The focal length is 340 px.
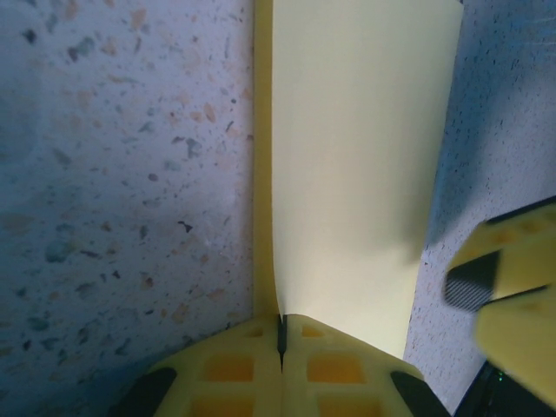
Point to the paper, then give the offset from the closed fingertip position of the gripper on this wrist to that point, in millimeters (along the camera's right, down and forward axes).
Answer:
(356, 164), offset (23, -47, 9)

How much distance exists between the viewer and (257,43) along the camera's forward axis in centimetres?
6.7

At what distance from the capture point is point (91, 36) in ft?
0.16

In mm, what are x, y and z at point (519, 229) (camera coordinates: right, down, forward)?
(96, 9, 133)

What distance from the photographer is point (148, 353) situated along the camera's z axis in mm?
67

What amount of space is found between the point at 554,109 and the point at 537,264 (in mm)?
275

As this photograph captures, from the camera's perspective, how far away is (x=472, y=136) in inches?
6.76

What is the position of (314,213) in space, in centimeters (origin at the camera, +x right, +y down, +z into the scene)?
(1.0, 0.1, 9.4)

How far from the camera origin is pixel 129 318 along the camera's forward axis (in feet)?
0.20

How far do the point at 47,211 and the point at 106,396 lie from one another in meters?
0.04

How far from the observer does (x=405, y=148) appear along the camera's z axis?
122 millimetres

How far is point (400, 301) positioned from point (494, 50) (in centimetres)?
13.0

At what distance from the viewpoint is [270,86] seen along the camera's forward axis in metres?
0.07

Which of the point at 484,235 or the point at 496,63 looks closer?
the point at 484,235

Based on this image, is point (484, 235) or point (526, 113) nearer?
point (484, 235)

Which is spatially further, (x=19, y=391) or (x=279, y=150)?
(x=279, y=150)

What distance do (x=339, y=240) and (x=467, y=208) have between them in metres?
0.13

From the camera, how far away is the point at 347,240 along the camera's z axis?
11.0 cm
